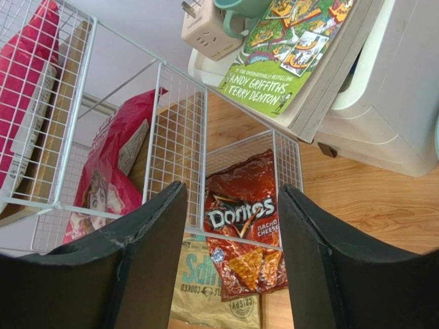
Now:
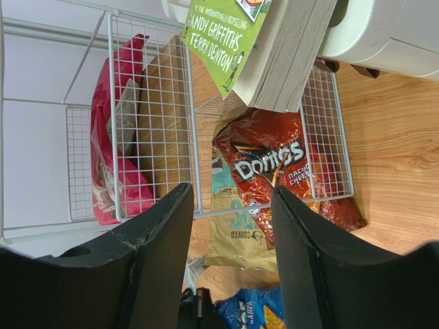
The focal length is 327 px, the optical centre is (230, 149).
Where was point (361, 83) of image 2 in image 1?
[321, 163]
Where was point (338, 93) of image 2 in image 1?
[301, 169]
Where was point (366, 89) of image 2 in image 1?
[324, 168]
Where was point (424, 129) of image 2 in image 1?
[368, 200]
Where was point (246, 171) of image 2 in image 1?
[218, 220]
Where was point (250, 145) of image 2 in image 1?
[227, 197]
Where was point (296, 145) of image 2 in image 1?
[269, 201]
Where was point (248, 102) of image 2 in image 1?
[285, 127]
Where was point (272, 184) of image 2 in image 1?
[240, 234]
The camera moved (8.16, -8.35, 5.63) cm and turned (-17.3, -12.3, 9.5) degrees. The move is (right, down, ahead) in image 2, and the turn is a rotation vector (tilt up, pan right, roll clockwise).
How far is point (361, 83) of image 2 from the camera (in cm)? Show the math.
Match in image 1: (321, 163)
Lens distortion: small
With the camera's turn undone = (321, 163) rotated by (17.3, 12.3, -9.5) degrees = (401, 35)
Parallax in y = 35 − 83 = -48 px
Pixels from centre = 35 − 149 = -114 px
Depth = (focal length × move down − pixels from centre × move ahead) ÷ parallax = (327 × (-8.35) − (-114) × 5.63) ÷ (-48) = (-2730.45 − (-641.82)) ÷ (-48) = -2088.63 ÷ (-48) = 43.5 cm
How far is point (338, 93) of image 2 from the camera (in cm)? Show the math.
Match in image 1: (301, 169)
Lens distortion: small
With the camera's turn undone = (301, 169) rotated by (17.3, 12.3, -9.5) degrees = (377, 46)
Parallax in y = 46 − 93 = -47 px
Pixels from centre = 46 − 149 = -103 px
Depth = (focal length × move down − pixels from centre × move ahead) ÷ parallax = (327 × (-8.35) − (-103) × 5.63) ÷ (-47) = (-2730.45 − (-579.89)) ÷ (-47) = -2150.56 ÷ (-47) = 45.8 cm
